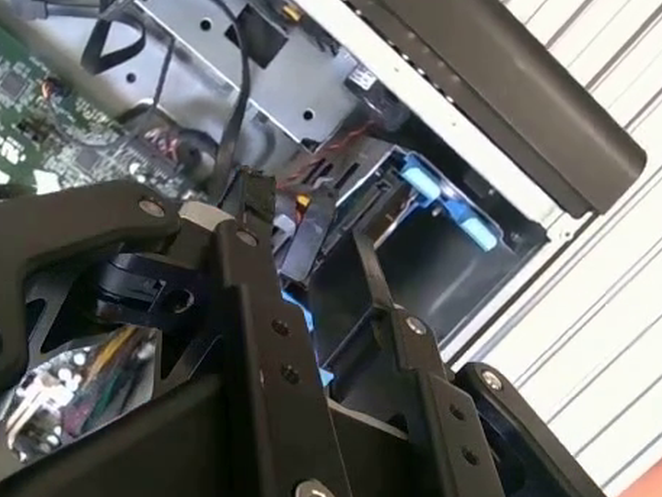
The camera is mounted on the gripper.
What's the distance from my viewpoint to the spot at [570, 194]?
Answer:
About 0.22 meters
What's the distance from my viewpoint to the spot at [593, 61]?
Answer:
About 0.38 meters
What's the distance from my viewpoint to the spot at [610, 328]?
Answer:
About 0.43 meters
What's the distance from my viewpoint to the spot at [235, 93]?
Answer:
About 0.35 meters
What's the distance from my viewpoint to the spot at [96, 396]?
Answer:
About 0.29 meters
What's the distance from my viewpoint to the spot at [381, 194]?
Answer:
About 0.23 meters
